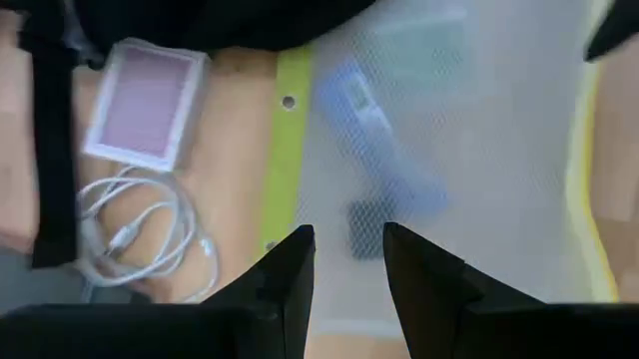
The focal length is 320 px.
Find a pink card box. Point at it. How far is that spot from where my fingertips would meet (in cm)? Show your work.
Where the fingertips would meet: pixel (352, 239), depth: about 11.0 cm
Pink card box: pixel (148, 105), depth: about 23.6 cm
Forward = object depth - fingertip depth = 23.6 - 11.0 = 12.6 cm
Right of the fingertips: about -13.8 cm
Down from the fingertips: about -7.6 cm
Total distance = sqrt(forward^2 + right^2 + down^2) = sqrt(12.6^2 + (-13.8)^2 + (-7.6)^2) = 20.2 cm
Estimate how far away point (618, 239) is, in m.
0.243
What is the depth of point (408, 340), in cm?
8.5
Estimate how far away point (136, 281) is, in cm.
23.4
